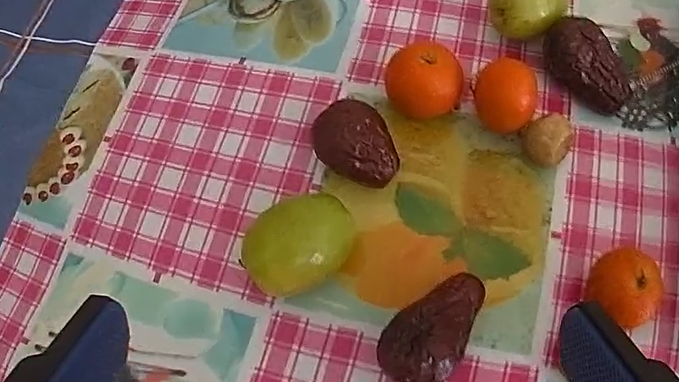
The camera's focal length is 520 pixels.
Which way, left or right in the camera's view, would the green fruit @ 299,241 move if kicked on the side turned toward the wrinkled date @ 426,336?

left

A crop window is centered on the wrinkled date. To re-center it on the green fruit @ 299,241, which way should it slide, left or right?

left

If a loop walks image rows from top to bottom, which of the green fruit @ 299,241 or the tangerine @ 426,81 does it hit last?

the green fruit

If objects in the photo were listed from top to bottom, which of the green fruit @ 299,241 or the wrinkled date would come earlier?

the green fruit

